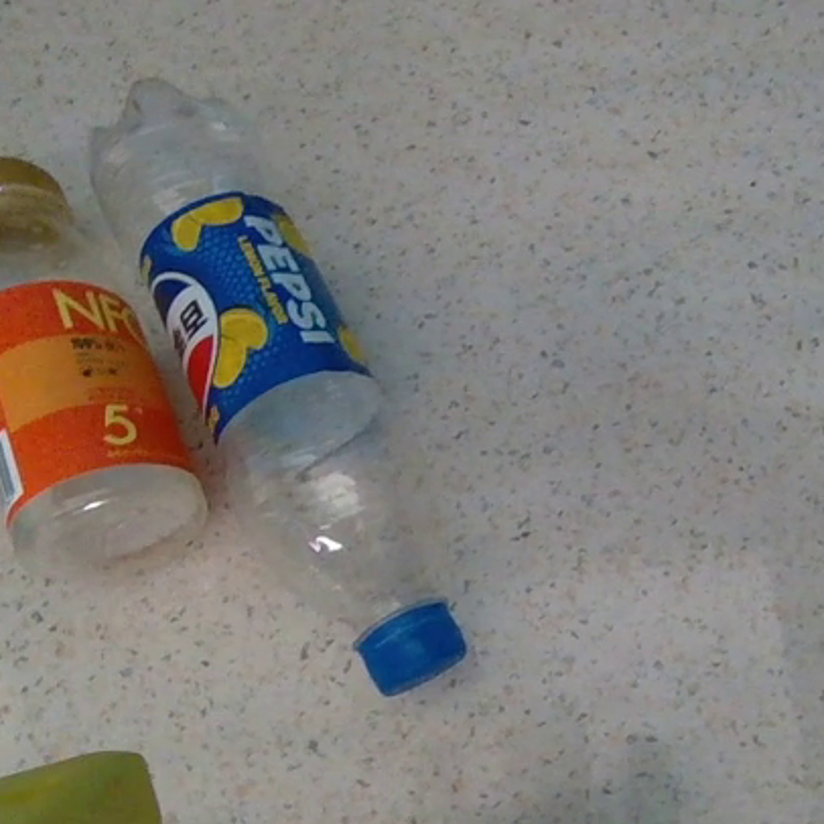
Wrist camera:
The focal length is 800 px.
If this photo were flipped vertically, top to bottom, would the blue-label bottle @ [256, 307] be on the left or right side of the orange-label bottle @ [74, 396]?

right

If the blue-label bottle @ [256, 307] tows the orange-label bottle @ [74, 396] behind it, which way is the pair heading in the image, left or right?

right

